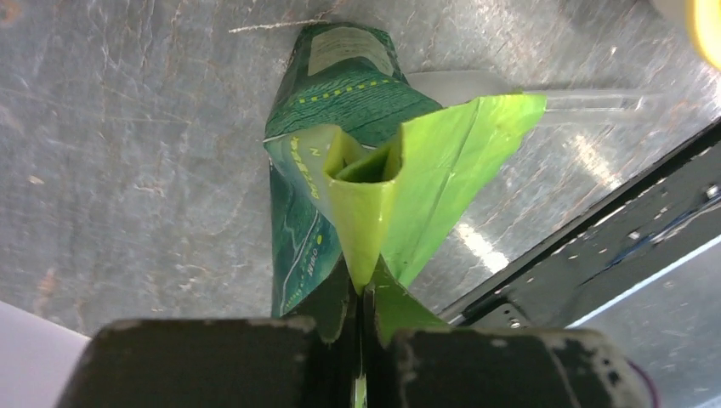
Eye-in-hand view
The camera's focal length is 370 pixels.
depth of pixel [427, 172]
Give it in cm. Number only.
13.0
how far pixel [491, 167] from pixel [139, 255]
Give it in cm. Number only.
32.7
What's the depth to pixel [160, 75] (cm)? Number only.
26.0
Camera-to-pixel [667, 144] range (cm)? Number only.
33.0
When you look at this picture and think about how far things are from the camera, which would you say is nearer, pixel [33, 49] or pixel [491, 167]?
pixel [491, 167]
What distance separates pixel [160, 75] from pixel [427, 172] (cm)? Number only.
22.8
